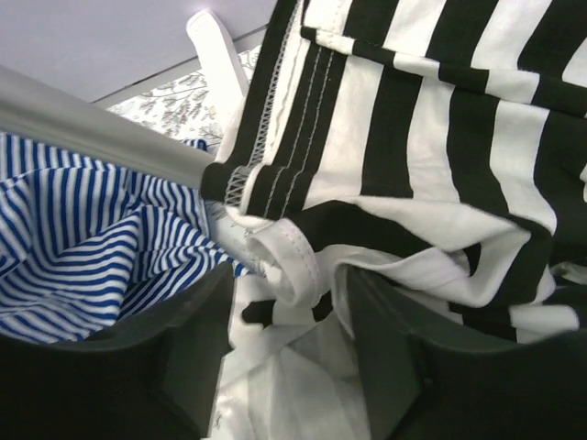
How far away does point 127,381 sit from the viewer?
59mm

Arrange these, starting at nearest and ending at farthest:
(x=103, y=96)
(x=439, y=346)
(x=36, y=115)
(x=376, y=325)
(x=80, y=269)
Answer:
(x=439, y=346)
(x=376, y=325)
(x=36, y=115)
(x=80, y=269)
(x=103, y=96)

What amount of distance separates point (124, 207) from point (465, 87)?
277 mm

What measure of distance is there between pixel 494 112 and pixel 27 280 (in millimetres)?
330

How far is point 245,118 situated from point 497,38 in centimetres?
11.0

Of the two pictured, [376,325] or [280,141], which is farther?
[280,141]

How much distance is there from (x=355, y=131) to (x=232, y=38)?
0.252 meters

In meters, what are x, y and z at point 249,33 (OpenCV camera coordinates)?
(-0.043, -0.181, 0.339)

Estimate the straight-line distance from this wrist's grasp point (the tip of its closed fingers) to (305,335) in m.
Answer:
0.030

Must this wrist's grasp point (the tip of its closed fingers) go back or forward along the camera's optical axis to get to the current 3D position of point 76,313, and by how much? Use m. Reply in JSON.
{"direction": "forward", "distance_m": 0.103}

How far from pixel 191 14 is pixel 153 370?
13.46 inches

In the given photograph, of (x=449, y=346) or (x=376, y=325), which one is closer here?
(x=449, y=346)

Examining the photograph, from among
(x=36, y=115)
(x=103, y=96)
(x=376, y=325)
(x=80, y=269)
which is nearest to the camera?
(x=376, y=325)

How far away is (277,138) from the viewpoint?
0.153 metres

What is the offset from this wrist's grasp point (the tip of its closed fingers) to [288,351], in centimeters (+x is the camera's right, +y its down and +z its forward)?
(-0.1, 3.7, 0.8)

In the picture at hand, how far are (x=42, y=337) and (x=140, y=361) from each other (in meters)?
0.223

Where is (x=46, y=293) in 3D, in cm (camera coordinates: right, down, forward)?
(-18.9, 5.3, 27.2)

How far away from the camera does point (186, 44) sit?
1.175ft

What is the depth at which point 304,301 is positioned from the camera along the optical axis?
0.421 ft

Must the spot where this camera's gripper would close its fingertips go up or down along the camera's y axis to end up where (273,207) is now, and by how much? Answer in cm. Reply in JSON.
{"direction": "up", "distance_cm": 2.5}

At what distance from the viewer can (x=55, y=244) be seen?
30.0cm

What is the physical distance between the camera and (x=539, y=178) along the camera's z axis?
0.138 meters

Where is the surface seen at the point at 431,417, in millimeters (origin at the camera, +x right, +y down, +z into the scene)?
(26, 36, 67)

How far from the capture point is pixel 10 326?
0.750 feet

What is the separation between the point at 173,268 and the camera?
29.3 centimetres

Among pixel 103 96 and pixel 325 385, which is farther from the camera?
pixel 103 96

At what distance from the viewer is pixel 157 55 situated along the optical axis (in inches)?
14.64
